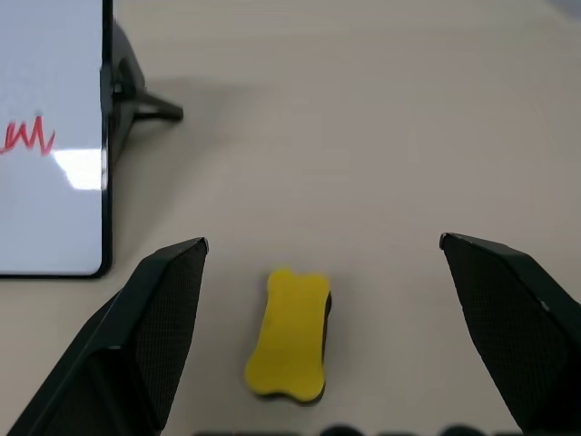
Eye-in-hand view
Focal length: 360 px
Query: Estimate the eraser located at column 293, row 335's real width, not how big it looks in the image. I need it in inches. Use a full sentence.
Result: The eraser located at column 293, row 335 has a width of 1.3 inches.
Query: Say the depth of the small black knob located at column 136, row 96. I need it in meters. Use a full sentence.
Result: From the lens, the small black knob located at column 136, row 96 is about 0.244 meters away.
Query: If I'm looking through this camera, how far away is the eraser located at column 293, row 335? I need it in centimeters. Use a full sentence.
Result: From the lens, the eraser located at column 293, row 335 is about 18.4 centimeters away.
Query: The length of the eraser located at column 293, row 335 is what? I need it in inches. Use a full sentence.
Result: Judging from the image, the eraser located at column 293, row 335 is about 2.5 inches long.
